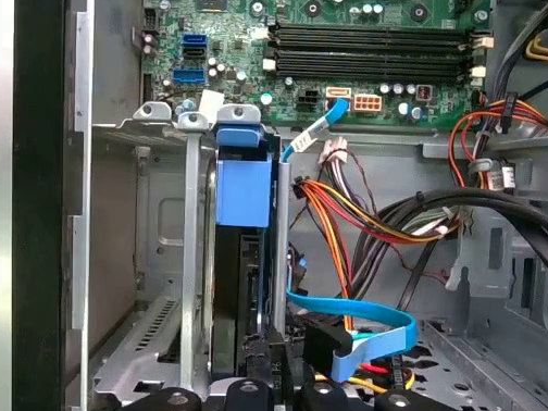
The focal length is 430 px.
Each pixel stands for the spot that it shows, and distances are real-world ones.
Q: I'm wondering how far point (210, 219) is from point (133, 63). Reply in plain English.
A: They're about 6.6 inches apart.
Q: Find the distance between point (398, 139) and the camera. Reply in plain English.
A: Estimated at 13.0 inches.
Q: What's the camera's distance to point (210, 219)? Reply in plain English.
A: Close to 7.2 inches.
